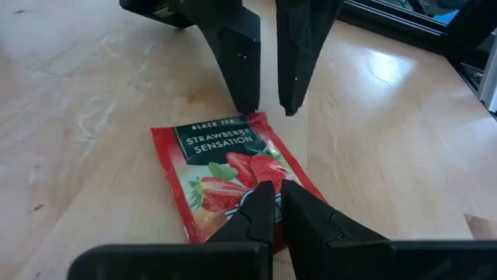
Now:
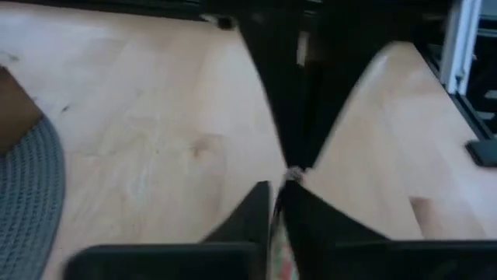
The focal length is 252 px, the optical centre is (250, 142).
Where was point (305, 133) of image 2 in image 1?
moved
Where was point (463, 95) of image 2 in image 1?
out of view
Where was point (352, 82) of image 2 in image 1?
moved
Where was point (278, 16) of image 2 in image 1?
moved
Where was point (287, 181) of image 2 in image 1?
on the gripper
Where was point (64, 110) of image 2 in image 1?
out of view
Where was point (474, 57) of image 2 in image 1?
out of view
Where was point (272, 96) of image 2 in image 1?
moved
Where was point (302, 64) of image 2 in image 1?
moved
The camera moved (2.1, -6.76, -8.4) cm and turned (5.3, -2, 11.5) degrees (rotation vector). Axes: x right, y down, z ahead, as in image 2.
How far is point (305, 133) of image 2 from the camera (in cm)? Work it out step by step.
In image 1: it moved, so can't triangulate
Estimated depth: about 10.4 cm
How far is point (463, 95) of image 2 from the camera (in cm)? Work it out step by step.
In image 1: out of view, so can't triangulate
Estimated depth: about 28.3 cm
